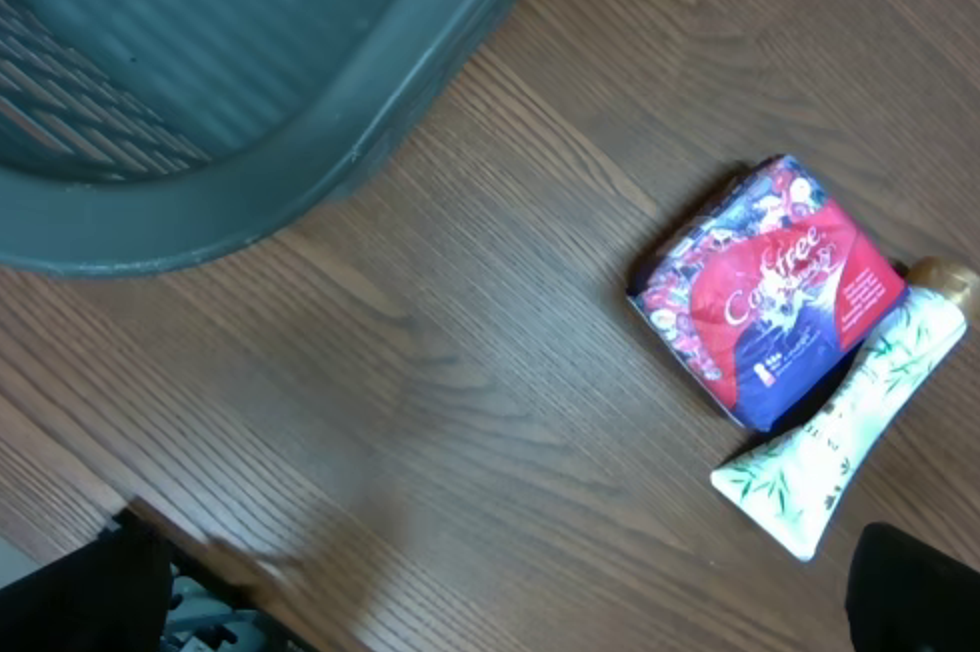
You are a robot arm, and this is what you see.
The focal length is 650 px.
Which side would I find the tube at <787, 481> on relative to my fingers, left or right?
right
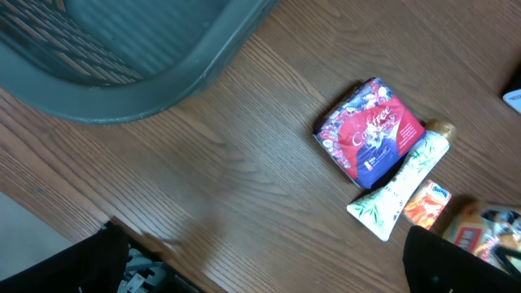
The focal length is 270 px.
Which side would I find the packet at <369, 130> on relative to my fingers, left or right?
right
